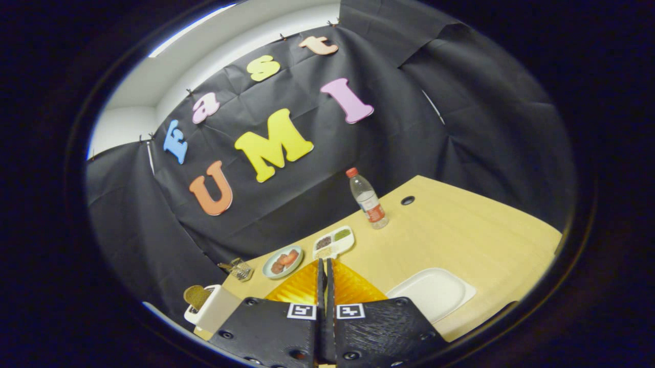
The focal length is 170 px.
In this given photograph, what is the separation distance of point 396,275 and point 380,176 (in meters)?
0.630

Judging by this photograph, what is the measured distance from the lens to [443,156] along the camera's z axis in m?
0.790

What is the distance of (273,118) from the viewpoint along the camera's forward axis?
75.3 cm

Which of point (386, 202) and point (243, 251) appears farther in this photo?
point (243, 251)

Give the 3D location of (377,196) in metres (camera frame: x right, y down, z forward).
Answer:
(0.244, 0.057, 0.864)

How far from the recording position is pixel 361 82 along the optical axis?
28.23 inches

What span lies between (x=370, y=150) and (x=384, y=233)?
0.505 m

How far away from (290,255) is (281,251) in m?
0.097

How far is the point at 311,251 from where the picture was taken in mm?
581

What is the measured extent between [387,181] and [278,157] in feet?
1.925

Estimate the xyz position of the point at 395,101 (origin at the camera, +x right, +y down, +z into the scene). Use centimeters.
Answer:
(33.9, -52.9, 72.7)

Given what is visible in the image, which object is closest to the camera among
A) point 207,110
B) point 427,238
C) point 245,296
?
point 427,238

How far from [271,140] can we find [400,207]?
70.2cm

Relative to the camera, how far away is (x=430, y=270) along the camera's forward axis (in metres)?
0.237

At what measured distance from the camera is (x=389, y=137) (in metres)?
0.802

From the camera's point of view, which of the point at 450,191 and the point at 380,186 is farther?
the point at 380,186

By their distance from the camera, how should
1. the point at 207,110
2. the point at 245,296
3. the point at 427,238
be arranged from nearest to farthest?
the point at 427,238 → the point at 245,296 → the point at 207,110

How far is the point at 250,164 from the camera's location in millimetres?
790

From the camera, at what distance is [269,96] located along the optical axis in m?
0.723

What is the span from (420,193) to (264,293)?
28.31 inches

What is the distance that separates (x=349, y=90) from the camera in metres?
0.728

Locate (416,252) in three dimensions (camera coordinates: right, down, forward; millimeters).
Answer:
(203, 183, 330)
